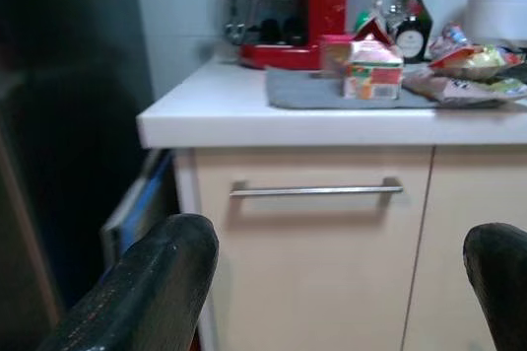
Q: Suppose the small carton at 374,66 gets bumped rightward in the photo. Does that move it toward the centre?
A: No
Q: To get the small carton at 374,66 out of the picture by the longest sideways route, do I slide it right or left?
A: Left
